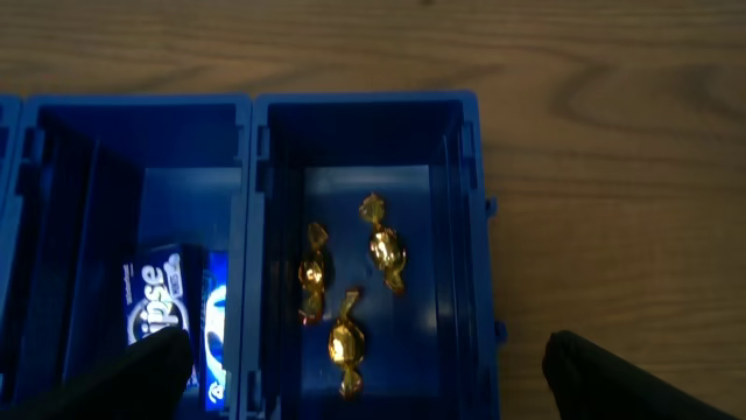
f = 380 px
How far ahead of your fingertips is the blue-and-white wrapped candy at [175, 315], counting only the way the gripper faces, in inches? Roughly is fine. 3 inches
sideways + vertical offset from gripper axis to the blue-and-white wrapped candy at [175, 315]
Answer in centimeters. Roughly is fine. left by 11 centimeters, then down by 7 centimeters
